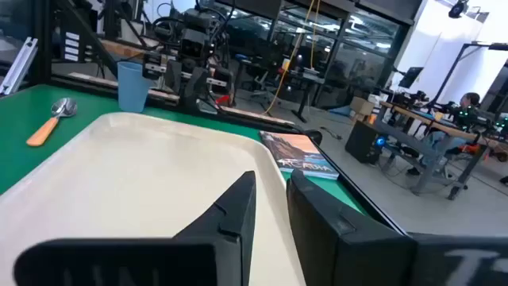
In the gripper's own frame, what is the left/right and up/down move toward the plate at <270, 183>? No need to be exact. 1 inch to the right; 7 inches down
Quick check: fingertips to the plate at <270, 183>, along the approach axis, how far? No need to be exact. approx. 12 inches
